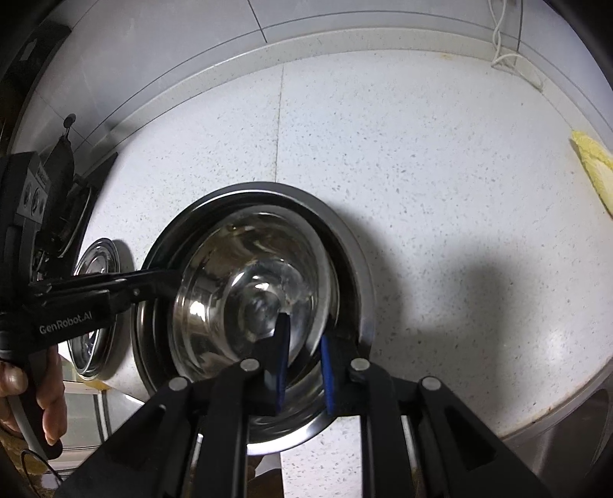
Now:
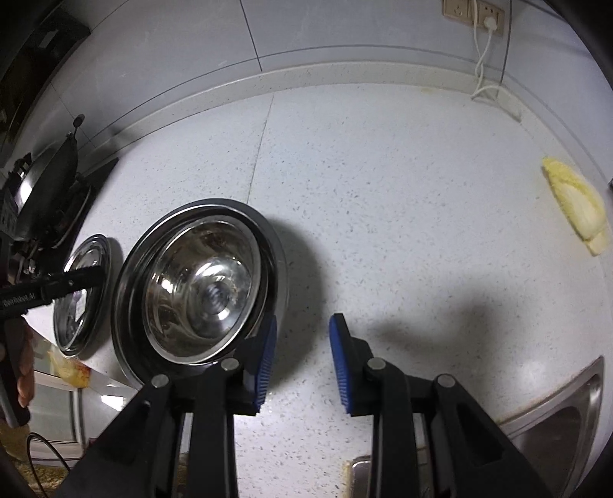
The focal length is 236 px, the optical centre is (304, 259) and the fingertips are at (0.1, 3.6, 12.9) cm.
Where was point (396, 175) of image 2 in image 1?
[441, 146]
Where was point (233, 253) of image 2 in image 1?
[282, 254]
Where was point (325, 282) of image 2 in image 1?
[384, 275]
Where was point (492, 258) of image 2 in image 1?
[544, 239]
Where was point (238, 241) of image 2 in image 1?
[290, 238]
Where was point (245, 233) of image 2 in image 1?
[300, 226]
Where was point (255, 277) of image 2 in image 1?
[321, 284]
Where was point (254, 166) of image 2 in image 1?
[276, 141]
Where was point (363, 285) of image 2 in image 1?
[427, 277]
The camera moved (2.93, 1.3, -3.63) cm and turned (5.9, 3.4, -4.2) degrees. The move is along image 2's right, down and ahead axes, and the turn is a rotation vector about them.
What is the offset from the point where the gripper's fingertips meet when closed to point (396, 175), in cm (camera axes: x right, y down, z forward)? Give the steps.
Match in image 1: (441, 146)
Lens distortion: too large to triangulate
Depth by eye: about 24.8 cm
Right of the camera: about 10.8 cm
Down from the camera: about -9.8 cm
Offset = (right, down, depth) - fingertips = (10.8, -9.8, 24.8) - (0.1, 3.6, 12.9) = (10.7, -13.4, 11.9) cm
If I closed now, would that point be between the fingertips? no
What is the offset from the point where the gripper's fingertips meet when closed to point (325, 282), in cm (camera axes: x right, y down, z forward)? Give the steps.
Match in image 1: (384, 275)
Lens distortion: too large to triangulate
Depth by eye: about 20.5 cm
Right of the camera = (x - centre x) * depth / focal length = (325 - 304) * 20.5 / 236 = 1.8 cm
Down from the camera = (y - centre y) * depth / focal length = (282 - 259) * 20.5 / 236 = 2.0 cm
Offset = (right, down, depth) - fingertips = (1.8, 2.0, 20.5) - (0.1, 3.6, 12.9) = (1.7, -1.6, 7.6) cm
If I closed now, would that point be between the fingertips? no
